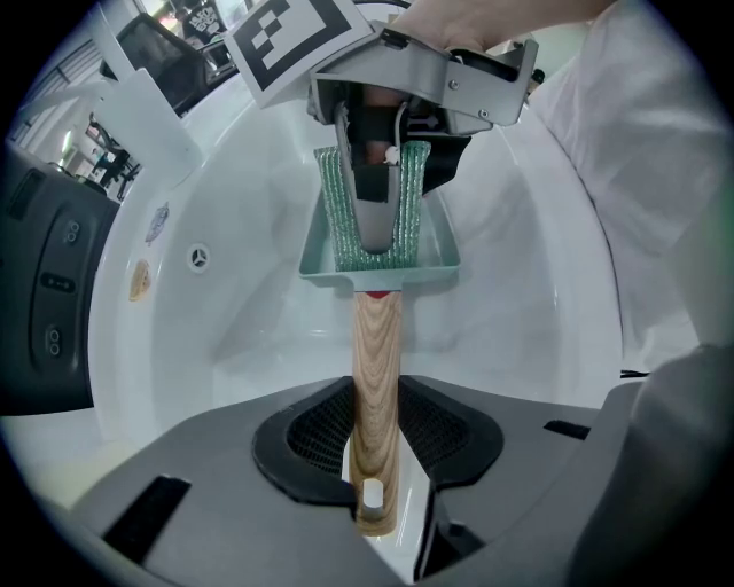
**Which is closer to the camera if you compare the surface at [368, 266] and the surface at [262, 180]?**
The surface at [368, 266].

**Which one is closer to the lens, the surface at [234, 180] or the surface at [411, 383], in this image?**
It looks like the surface at [411, 383] is nearer.

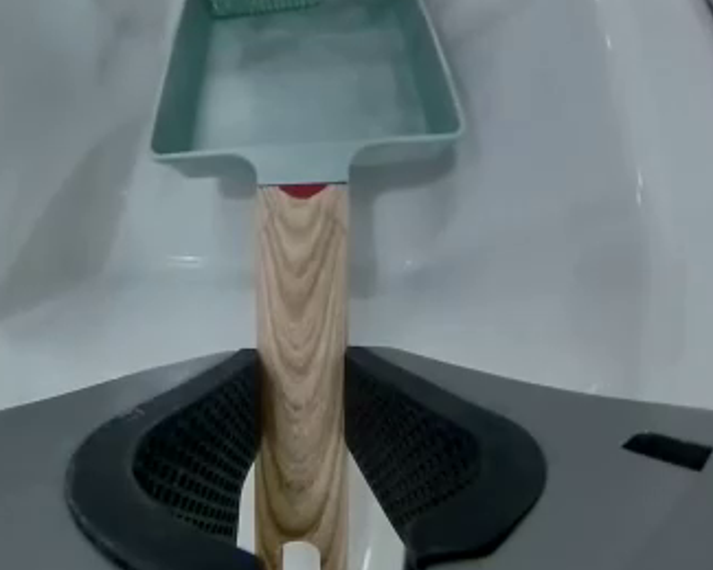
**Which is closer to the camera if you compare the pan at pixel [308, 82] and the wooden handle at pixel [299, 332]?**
The wooden handle.

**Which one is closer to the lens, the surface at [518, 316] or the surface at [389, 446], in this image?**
It looks like the surface at [389, 446] is nearer.

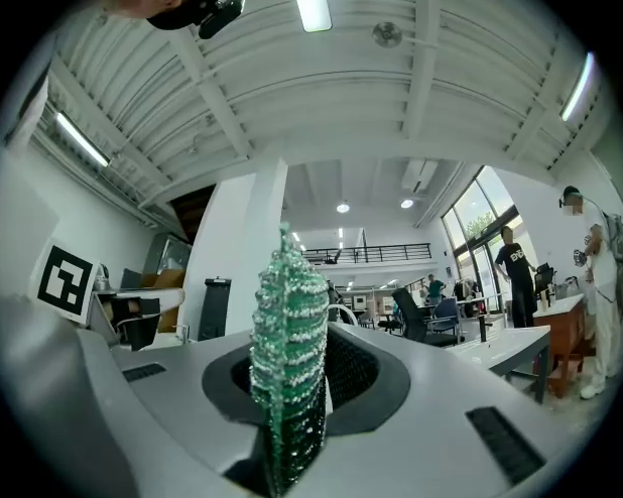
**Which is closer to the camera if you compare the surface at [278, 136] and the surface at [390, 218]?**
The surface at [278, 136].

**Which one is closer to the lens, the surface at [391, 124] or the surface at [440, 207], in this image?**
It looks like the surface at [391, 124] is nearer.

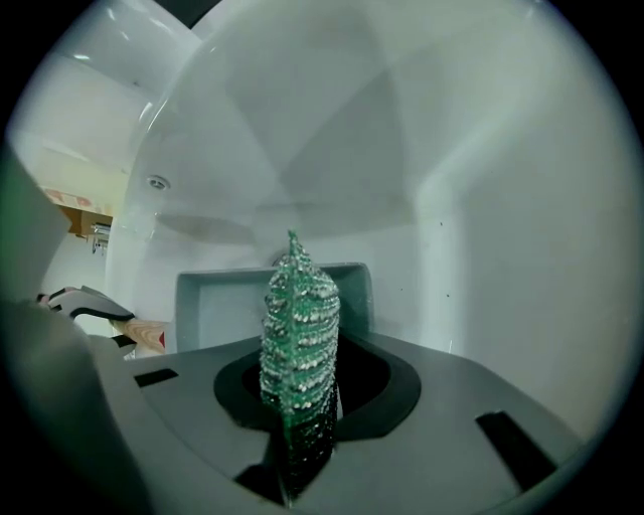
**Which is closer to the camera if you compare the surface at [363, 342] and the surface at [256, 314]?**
The surface at [363, 342].

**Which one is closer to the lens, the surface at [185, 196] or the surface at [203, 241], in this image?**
It looks like the surface at [185, 196] is nearer.

